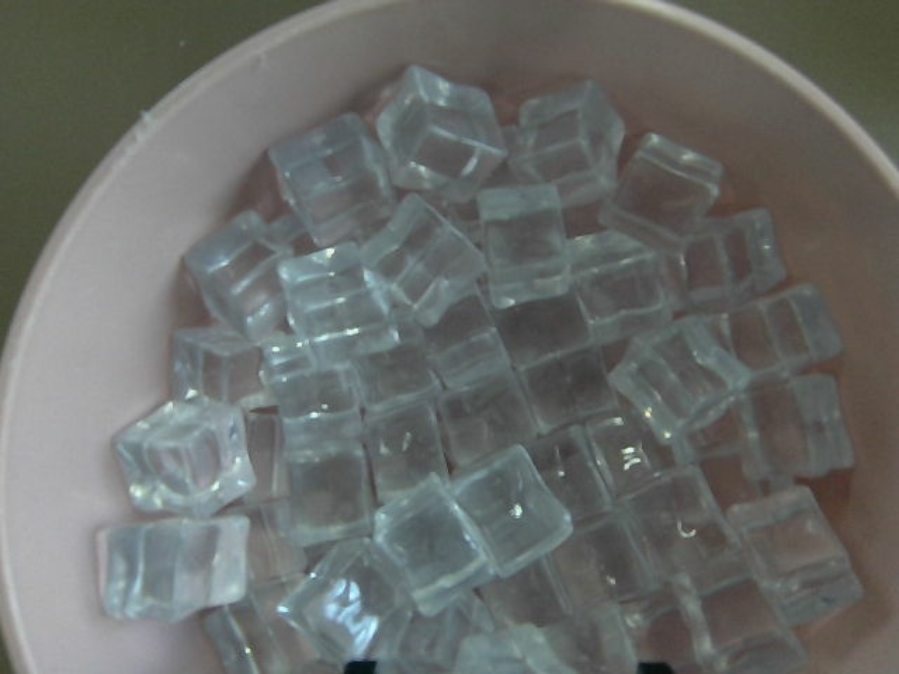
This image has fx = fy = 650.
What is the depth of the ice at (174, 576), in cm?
13.3
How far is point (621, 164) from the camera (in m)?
0.163
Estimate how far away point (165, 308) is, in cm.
15.9
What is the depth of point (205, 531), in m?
0.146
